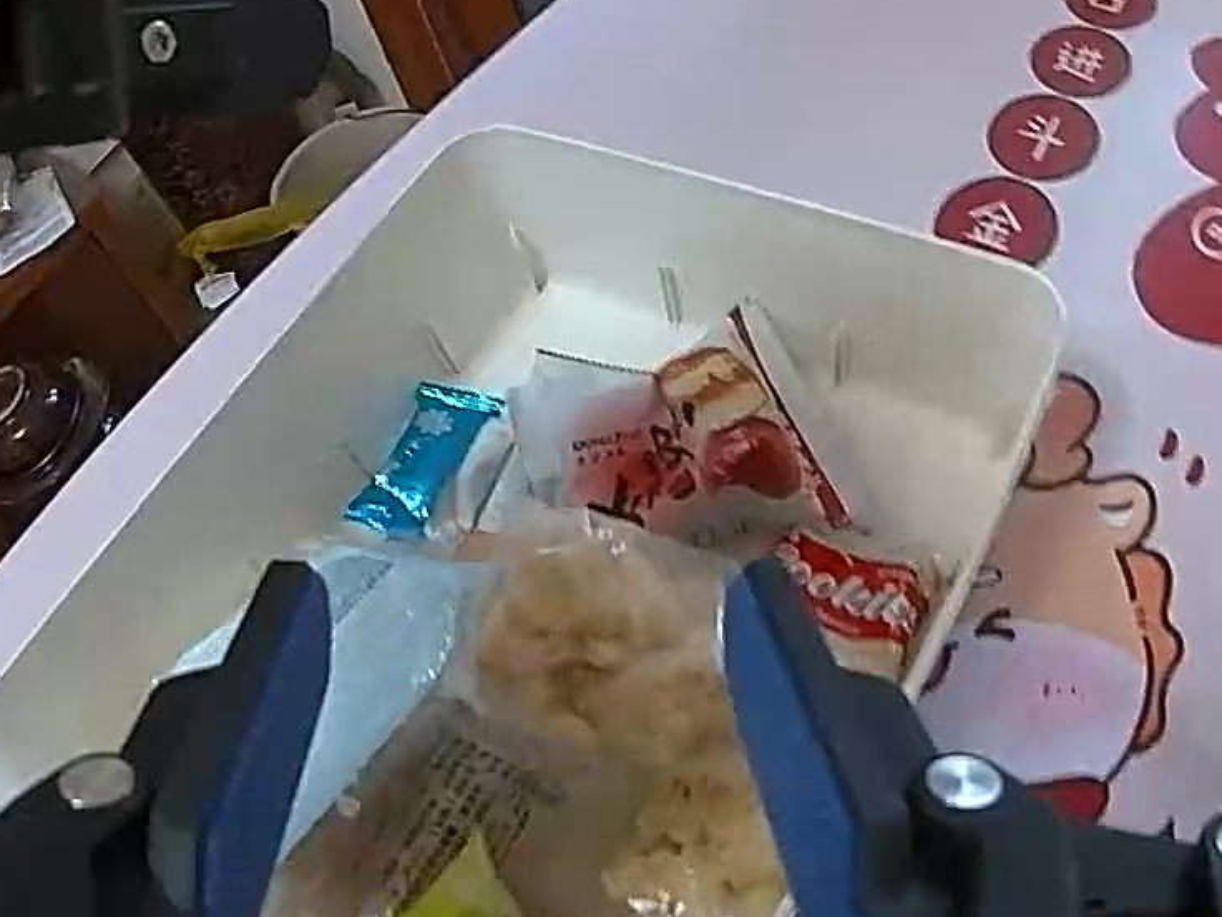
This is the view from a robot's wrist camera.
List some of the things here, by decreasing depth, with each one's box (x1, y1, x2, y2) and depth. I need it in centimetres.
blue wrapped candy: [344, 382, 505, 542]; 37.2 cm
red snack packet: [772, 530, 945, 679]; 29.5 cm

